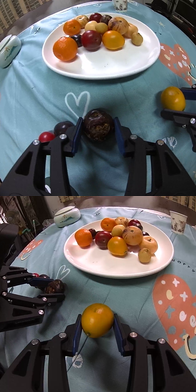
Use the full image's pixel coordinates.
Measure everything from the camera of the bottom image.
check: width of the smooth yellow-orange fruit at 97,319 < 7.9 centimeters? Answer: yes
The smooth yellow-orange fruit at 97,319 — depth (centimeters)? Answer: about 9.4 centimeters
